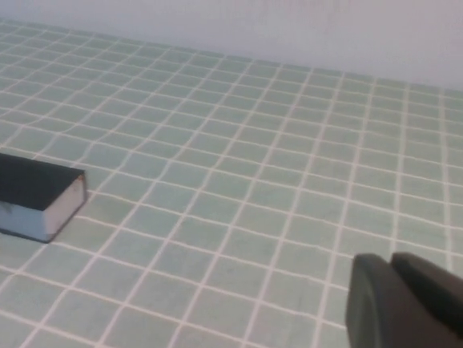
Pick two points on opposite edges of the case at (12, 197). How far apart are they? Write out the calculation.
Actual size ≈ 7.5 cm
Opposite edges: (5, 233), (21, 158)
Apparent size = sqrt((21 - 5)^2 + (233 - 158)^2) = 77 px
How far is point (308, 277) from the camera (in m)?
0.429
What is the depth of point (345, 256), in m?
0.453
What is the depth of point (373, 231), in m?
0.486
